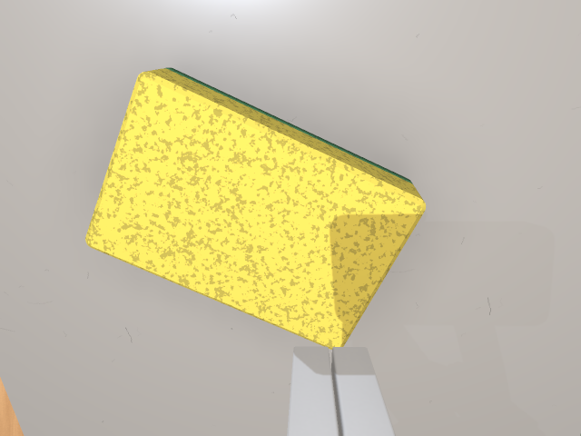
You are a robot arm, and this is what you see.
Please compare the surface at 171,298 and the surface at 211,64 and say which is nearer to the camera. The surface at 211,64
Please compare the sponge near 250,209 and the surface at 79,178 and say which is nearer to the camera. The sponge near 250,209
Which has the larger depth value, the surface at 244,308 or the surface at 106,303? The surface at 106,303
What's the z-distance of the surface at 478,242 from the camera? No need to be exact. 213 mm
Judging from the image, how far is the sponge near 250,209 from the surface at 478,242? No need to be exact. 105 mm
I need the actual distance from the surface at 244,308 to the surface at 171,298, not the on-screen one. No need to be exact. 53 mm
